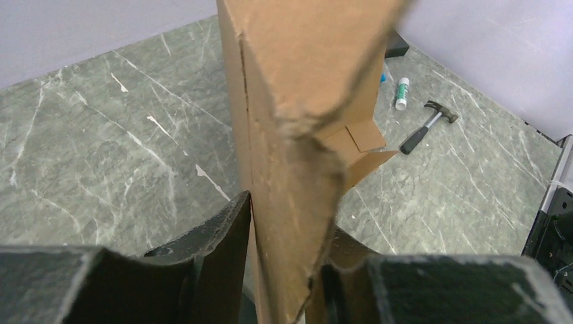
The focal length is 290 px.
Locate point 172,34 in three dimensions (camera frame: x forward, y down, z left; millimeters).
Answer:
(552, -248, 216)

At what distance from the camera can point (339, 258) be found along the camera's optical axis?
7.0 cm

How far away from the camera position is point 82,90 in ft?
1.453

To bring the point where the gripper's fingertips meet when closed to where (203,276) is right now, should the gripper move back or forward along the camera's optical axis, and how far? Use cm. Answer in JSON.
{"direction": "back", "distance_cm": 8.7}

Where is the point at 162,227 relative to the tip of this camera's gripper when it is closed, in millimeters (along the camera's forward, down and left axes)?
(211, 61, 147)

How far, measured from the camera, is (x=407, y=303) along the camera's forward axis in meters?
0.031

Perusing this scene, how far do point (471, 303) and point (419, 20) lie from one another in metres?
0.846

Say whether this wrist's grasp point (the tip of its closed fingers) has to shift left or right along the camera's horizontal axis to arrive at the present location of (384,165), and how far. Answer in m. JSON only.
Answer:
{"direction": "right", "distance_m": 0.170}

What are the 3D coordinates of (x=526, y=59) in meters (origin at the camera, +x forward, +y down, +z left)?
(0.620, -0.225, -0.517)

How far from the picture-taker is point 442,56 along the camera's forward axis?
0.729m

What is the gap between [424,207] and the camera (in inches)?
17.97

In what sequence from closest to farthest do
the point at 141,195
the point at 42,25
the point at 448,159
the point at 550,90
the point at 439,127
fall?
1. the point at 141,195
2. the point at 42,25
3. the point at 448,159
4. the point at 439,127
5. the point at 550,90

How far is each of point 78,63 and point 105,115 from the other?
121 mm

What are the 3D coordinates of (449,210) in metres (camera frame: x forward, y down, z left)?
(0.463, 0.074, -0.261)

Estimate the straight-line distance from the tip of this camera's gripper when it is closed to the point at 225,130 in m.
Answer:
0.329

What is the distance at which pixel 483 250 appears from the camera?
43.7 centimetres

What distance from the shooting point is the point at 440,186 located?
0.486 m

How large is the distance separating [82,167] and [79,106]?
10.8cm

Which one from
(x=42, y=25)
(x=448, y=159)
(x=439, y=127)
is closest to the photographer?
(x=42, y=25)

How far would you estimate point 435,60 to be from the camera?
2.275 ft

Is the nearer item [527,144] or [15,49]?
[15,49]

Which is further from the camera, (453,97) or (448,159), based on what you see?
(453,97)

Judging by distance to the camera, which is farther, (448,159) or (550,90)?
(550,90)

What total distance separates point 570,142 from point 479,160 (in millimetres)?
277

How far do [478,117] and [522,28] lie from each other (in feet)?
0.657

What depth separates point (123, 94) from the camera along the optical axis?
45.5 cm

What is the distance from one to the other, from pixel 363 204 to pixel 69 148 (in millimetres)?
420
